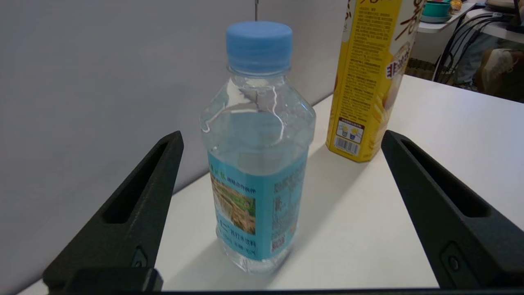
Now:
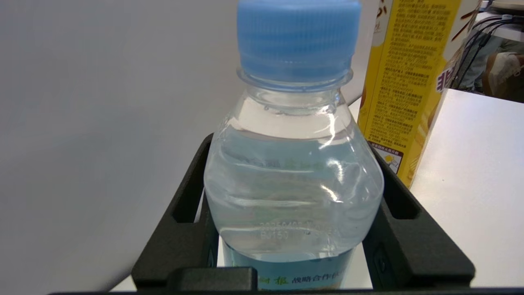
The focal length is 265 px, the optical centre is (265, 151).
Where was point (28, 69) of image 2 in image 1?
[101, 52]
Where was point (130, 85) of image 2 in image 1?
[160, 65]
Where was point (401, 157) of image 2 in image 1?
[363, 130]
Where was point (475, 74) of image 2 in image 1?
[473, 69]
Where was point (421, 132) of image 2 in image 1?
[377, 110]
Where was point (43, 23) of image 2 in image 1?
[112, 23]
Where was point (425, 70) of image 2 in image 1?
[377, 61]
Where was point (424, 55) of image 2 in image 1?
[376, 50]
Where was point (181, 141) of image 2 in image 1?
[193, 110]
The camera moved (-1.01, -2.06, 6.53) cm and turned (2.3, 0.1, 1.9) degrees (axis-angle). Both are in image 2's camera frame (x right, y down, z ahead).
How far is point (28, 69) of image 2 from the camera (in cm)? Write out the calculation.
Match in image 1: (101, 52)
Lens distortion: small
Corrected for the turn = (101, 52) rotated by (-2.3, -0.1, -1.9) degrees = (100, 69)
Shift in x = 100 - 28 = 72 px
Pixels from centre = 100 - 265 = -165 px
Depth = (focal length * move right - pixels from centre * move ahead) / shift = (265 * (-1.01) - (-165) * 6.53) / 72 = (-267.65 - (-1077.45)) / 72 = 809.8 / 72 = 11.2 cm
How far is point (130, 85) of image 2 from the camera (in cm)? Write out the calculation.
Match in image 1: (160, 65)
Lens distortion: small
Corrected for the turn = (160, 65) rotated by (-2.3, -0.1, -1.9) degrees = (158, 80)
Shift in x = 158 - 130 = 28 px
Pixels from centre = 158 - 265 = -107 px
Depth = (focal length * move right - pixels from centre * move ahead) / shift = (265 * (-1.01) - (-107) * 6.53) / 28 = (-267.65 - (-698.71)) / 28 = 431.06 / 28 = 15.4 cm
